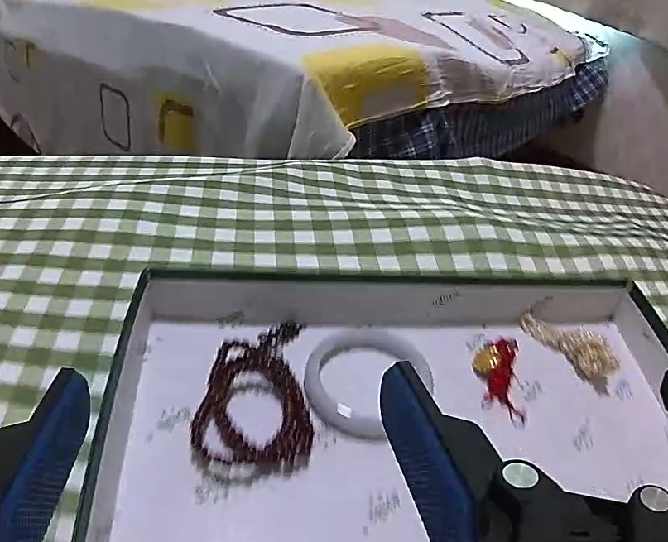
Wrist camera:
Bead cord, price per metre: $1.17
Q: Would you say the spot at <648, 64> lies more than 70 cm from where the camera is? Answer yes or no.
A: yes
Q: How far back from the lens is the white tray at pixel <643, 321>?
A: 31 cm
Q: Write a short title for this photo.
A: Trinkets in a Shallow Box
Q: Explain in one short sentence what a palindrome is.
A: A palindrome is a word or phrase that reads the same forwards and backwards.
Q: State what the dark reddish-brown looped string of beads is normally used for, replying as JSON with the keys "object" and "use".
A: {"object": "string of beads", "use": "worn as jewellery or used for counting prayers"}
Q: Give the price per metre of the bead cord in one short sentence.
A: The bead cord costs $1.17 per metre.
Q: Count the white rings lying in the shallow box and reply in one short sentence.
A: There is one white ring in the box.
